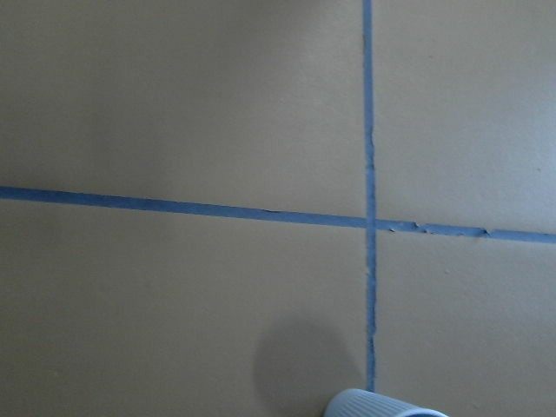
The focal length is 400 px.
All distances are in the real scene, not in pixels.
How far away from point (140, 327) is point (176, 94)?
0.673 ft

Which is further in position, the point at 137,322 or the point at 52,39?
the point at 52,39

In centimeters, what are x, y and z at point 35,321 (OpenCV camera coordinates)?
(-18.9, 8.6, 31.3)

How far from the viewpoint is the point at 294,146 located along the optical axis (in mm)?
384

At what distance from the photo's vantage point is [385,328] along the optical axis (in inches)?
14.74

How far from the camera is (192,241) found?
1.145ft

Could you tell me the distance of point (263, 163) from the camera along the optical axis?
1.229 feet

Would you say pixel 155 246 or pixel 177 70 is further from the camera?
pixel 177 70

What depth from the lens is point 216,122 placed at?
1.218 feet

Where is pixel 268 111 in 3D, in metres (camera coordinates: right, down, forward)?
(-0.010, -0.094, 0.384)

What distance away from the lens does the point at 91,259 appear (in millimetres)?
329

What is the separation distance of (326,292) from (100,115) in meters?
0.253

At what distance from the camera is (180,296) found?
0.339 meters

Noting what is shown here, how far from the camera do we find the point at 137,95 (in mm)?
359

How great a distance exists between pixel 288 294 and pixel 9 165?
10.08 inches

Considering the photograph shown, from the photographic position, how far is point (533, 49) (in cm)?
47.0

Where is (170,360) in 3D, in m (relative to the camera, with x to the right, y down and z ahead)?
(-0.088, 0.122, 0.330)

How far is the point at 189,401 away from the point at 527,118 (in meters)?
0.453

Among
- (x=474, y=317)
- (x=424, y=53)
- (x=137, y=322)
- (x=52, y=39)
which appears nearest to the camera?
(x=137, y=322)

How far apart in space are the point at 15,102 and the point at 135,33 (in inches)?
4.70

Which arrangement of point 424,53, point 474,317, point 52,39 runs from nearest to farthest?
point 52,39, point 474,317, point 424,53

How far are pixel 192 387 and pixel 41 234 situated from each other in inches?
6.82
